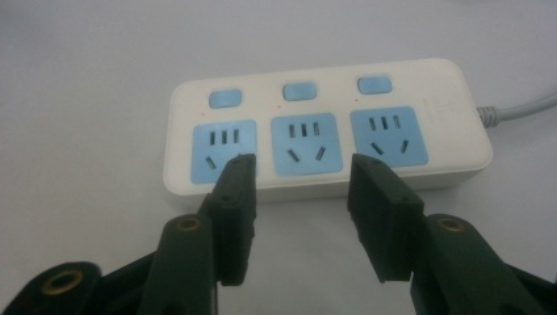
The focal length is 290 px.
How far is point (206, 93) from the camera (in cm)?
16.4
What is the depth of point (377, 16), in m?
0.22
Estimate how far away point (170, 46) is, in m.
0.22
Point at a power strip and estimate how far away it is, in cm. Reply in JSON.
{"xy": [392, 112], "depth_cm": 15.1}
